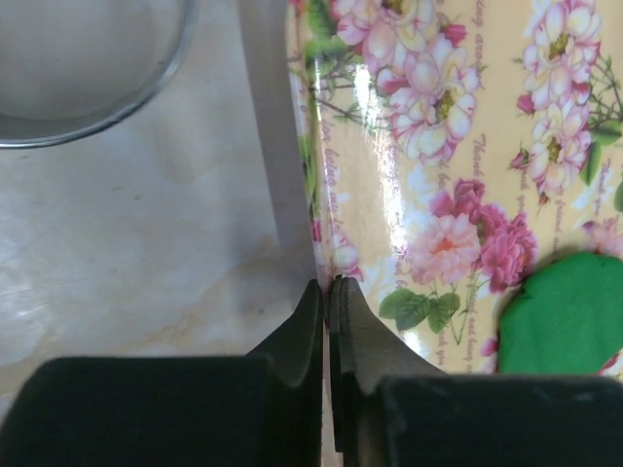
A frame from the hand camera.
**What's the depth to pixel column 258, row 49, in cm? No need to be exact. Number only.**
12

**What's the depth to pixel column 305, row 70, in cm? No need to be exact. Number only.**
13

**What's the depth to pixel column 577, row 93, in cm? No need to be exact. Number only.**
16

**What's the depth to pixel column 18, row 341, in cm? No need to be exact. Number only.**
13

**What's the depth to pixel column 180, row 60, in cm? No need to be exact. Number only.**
12

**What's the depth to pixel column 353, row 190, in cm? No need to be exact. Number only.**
14

